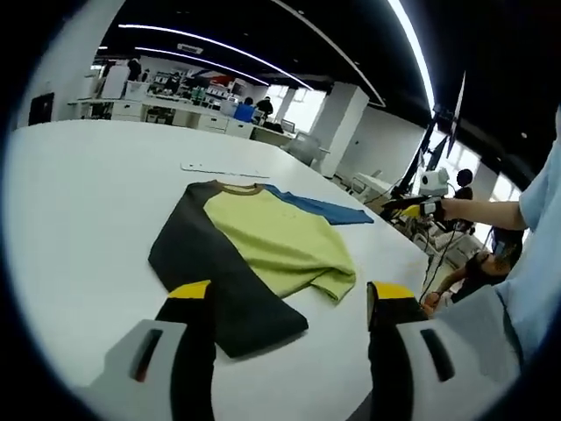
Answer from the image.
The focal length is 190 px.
farther one between the spot at pixel (427, 189) and the spot at pixel (146, 306): the spot at pixel (427, 189)
the spot at pixel (190, 267) compared to the spot at pixel (321, 240), nearer: the spot at pixel (190, 267)
the spot at pixel (189, 146) observed depth: 0.596 m
the spot at pixel (235, 288) depth (from camera): 0.198 m
estimated depth of the spot at pixel (319, 134): 4.418 m
Distance (the spot at pixel (189, 146), the spot at pixel (319, 134)): 4.284 m
